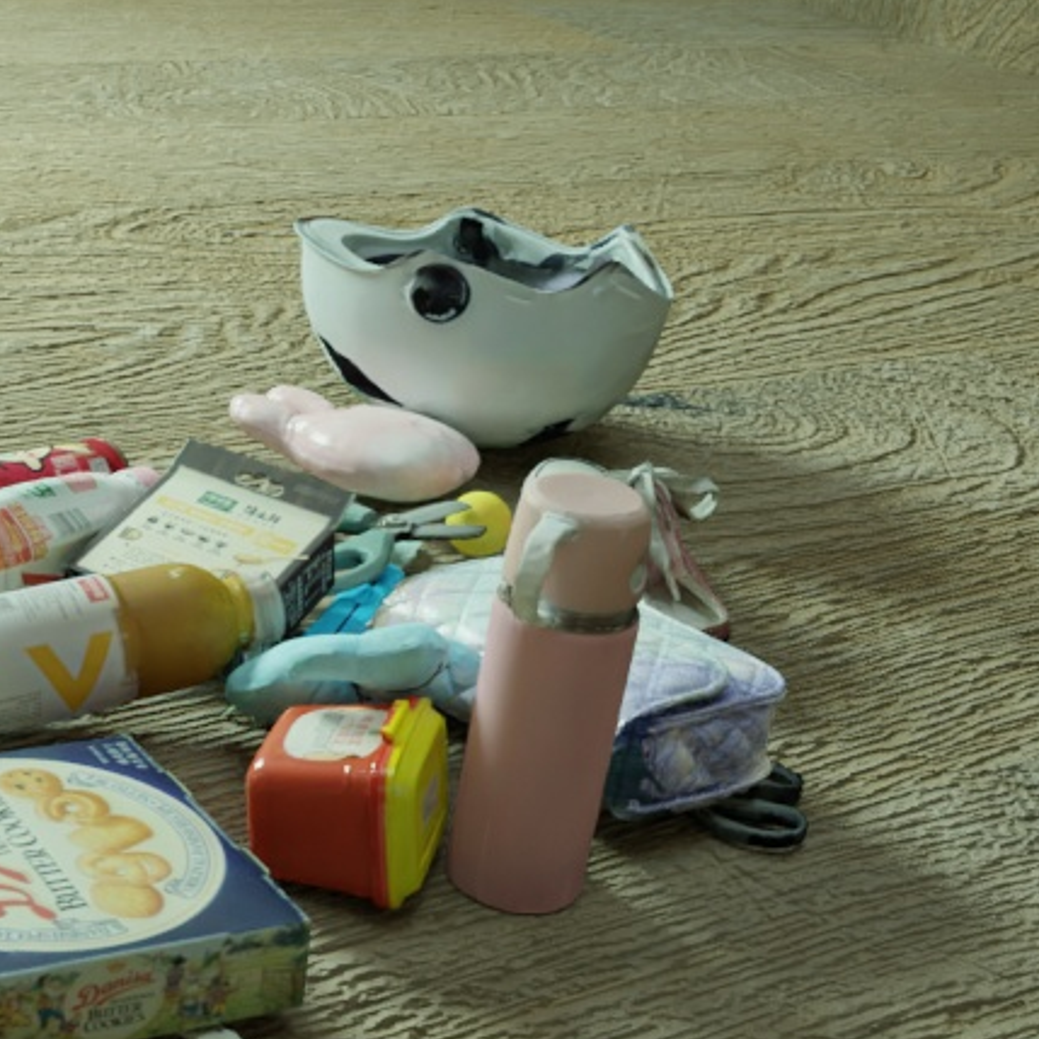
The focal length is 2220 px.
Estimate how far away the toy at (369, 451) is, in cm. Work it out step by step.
Opposite edges: (228, 413), (479, 467)
True size ≈ 16.6 cm
Apparent size = √((479 - 228)² + (467 - 413)²) = 257 px
Depth = focal length × true size / apparent size = 2220 × 16.6 / 257 = 143.4 cm
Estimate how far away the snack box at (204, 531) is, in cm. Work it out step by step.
Opposite edges: (134, 507), (328, 594)
True size ≈ 11.7 cm
Apparent size = √((328 - 134)² + (594 - 507)²) = 213 px
Depth = focal length × true size / apparent size = 2220 × 11.7 / 213 = 121.9 cm
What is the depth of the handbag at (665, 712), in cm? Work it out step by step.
Opposite edges: (381, 605), (767, 771)
True size ≈ 21.4 cm
Apparent size = √((767 - 381)² + (771 - 605)²) = 420 px
Depth = focal length × true size / apparent size = 2220 × 21.4 / 420 = 113.1 cm
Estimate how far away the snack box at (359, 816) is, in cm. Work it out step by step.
Opposite edges: (380, 704), (381, 909)
True size ≈ 9.4 cm
Apparent size = √((381 - 380)² + (909 - 704)²) = 205 px
Depth = focal length × true size / apparent size = 2220 × 9.4 / 205 = 101.8 cm
